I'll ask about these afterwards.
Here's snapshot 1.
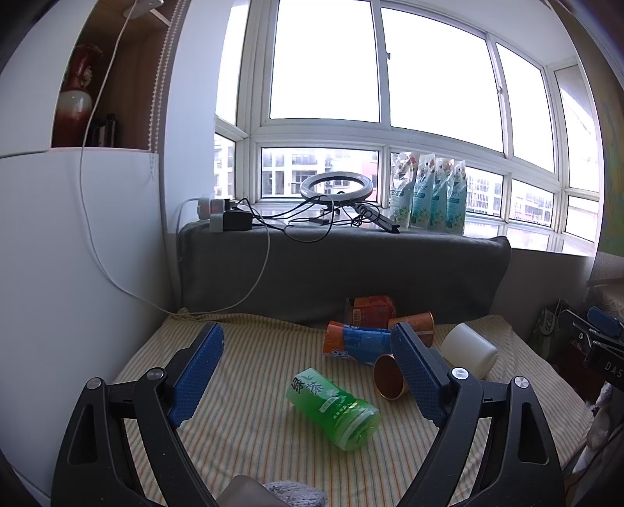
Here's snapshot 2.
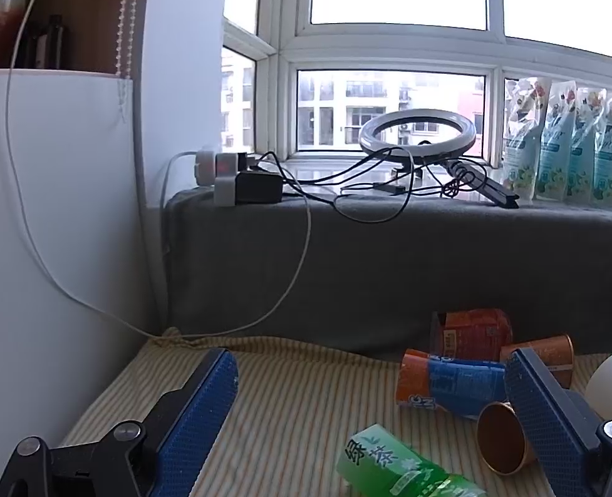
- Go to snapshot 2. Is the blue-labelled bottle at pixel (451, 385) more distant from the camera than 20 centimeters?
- Yep
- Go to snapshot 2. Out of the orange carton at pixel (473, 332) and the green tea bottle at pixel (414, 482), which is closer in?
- The green tea bottle
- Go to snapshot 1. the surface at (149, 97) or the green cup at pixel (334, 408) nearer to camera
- The green cup at pixel (334, 408)
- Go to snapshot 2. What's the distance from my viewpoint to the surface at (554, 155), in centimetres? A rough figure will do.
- 56 centimeters
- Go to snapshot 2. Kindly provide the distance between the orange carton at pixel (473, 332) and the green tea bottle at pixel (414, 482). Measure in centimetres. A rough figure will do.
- 24 centimeters
